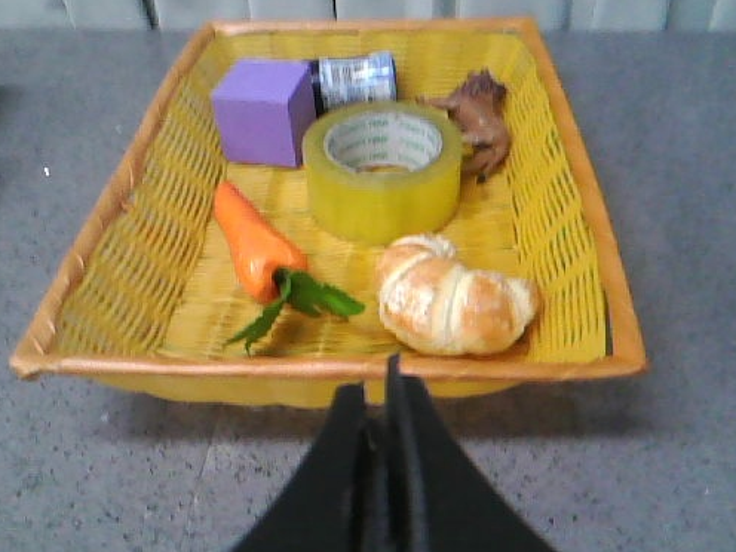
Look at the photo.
How far should the jaws open to grab the purple box? Answer in centimetres. My estimate is 7.9 centimeters.
How do the purple box and the yellow basket at pixel (140, 310) compare, which is closer to the camera? The yellow basket is closer.
